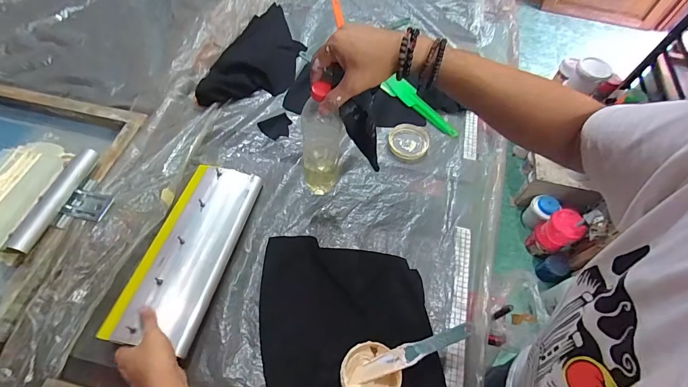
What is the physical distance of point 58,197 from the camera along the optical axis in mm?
612

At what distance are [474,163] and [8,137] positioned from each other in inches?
40.68

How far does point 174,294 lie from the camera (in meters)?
0.59

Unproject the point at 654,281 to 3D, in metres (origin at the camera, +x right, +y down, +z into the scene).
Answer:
(0.225, 0.064, 0.259)

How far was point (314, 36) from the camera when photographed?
3.352 ft

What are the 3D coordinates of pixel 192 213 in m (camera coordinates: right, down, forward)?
(-0.279, 0.037, 0.659)

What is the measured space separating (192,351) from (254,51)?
0.73 meters

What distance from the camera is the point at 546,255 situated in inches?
62.11

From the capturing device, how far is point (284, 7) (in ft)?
3.56

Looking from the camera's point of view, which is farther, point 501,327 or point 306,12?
point 306,12

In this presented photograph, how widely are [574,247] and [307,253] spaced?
1360mm

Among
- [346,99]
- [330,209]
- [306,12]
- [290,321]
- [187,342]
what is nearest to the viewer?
[346,99]

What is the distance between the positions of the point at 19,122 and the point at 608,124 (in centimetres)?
107.6

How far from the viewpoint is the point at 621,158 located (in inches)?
14.02

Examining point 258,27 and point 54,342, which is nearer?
point 54,342

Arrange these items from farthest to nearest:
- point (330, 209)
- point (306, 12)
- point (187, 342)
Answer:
point (306, 12)
point (330, 209)
point (187, 342)

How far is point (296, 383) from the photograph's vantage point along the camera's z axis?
1.869 feet

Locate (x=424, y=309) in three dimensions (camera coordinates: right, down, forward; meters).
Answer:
(0.142, 0.204, 0.629)

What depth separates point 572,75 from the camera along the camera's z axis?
143.4 cm

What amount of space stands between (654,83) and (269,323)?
2.13m

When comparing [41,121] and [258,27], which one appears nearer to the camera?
[41,121]

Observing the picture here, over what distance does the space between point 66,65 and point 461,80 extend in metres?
0.98

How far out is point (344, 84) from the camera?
462 mm
